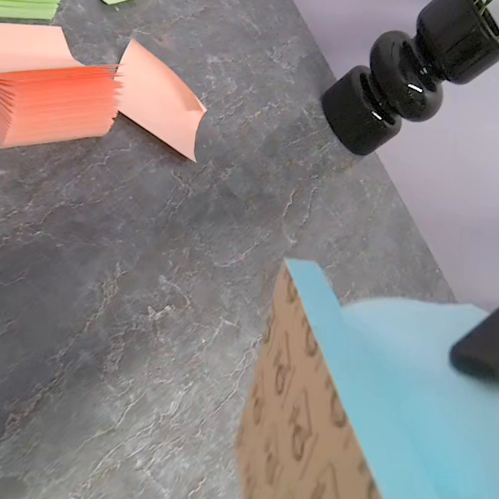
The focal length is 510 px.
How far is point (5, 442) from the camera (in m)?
0.228
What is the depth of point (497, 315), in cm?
11.3
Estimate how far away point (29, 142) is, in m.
0.298
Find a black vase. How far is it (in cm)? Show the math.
Location: (451, 50)
Edges: (384, 33), (438, 109)
Span in pixels = √((438 - 384)² + (109 - 33)²) = 93 px
Actual span ≈ 9.6 cm
Distance from the camera = focal length × actual span / span in pixels = 510 × 9.6 / 93 = 52.6 cm
